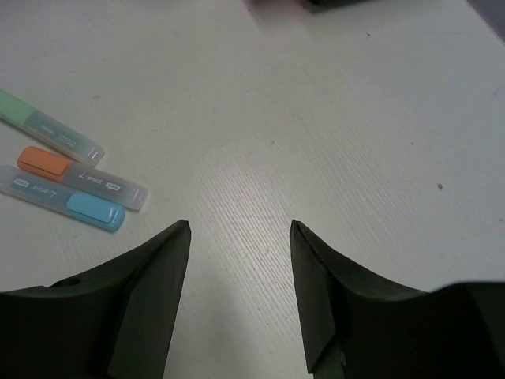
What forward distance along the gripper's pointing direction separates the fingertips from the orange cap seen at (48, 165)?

4.3 in.

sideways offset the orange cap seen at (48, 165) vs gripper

7.0 in to the left.

